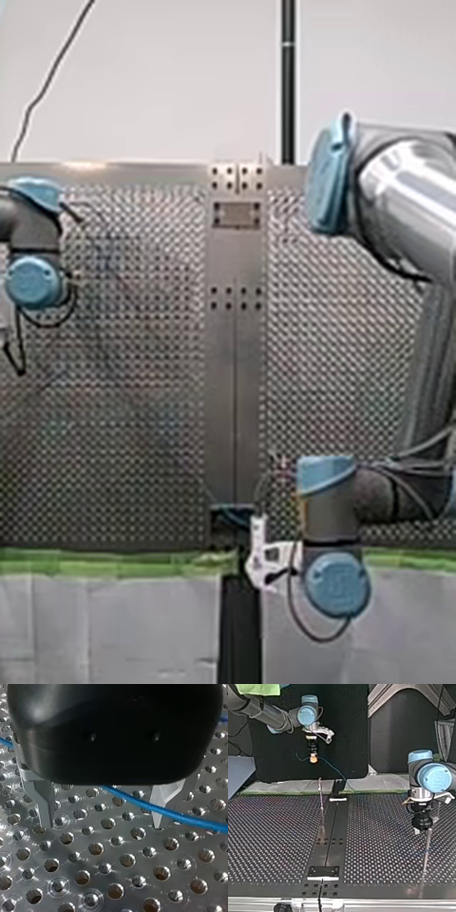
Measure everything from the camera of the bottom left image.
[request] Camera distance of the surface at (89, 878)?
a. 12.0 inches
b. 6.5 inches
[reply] b. 6.5 inches
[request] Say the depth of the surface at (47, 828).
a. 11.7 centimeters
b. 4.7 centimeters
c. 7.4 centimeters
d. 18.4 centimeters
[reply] d. 18.4 centimeters
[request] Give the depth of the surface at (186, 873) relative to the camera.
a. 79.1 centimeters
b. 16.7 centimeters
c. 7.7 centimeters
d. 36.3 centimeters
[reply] b. 16.7 centimeters
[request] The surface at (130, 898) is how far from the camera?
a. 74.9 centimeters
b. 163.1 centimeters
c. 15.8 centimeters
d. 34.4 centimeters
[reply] c. 15.8 centimeters
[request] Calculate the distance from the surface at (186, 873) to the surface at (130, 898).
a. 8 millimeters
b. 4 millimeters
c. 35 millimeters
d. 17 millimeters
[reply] c. 35 millimeters
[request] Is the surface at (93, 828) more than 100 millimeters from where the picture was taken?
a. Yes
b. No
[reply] a. Yes
